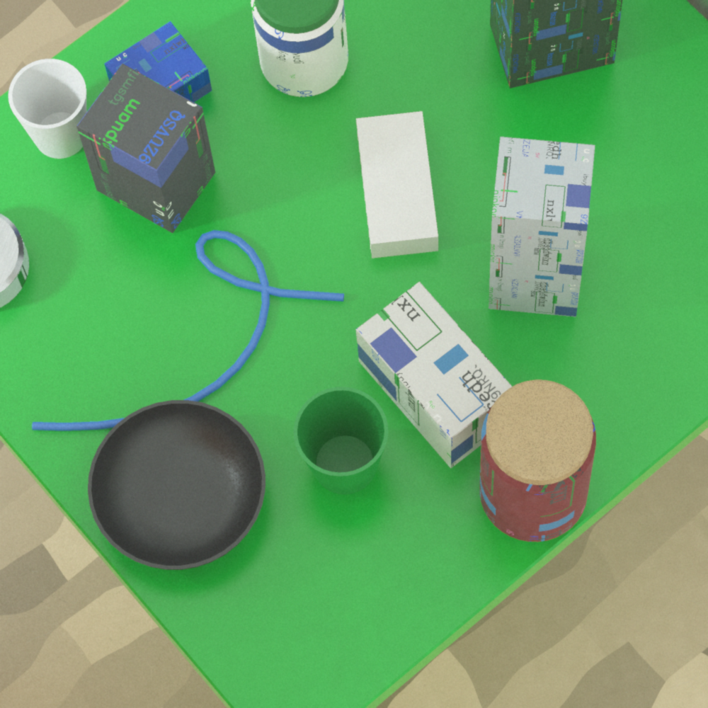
- At what distance from the camera does the jar near [536, 460] appear? (in feet) Number only.
= 6.1
- Give me the range from the camera to the cup near [50, 105]. (in feet) Number only.
= 7.0
- Judging from the image, how far is the cup near [50, 105] from the jar near [536, 460]? (in feet) Number only.
= 1.9
- Say how far pixel [309, 487] is from the box near [431, 372]. (in feet) Number only.
= 0.5
- If you stretched a string from pixel [490, 542] straight to pixel [512, 208], how long would it be? (in feet) Number only.
= 0.9
- Depth of the box near [431, 372] from the viewer? (in feet) Number only.
= 6.5
- Based on this photo, what's the distance between pixel [586, 8] and pixel [115, 479]? (in feet) Number only.
= 1.8
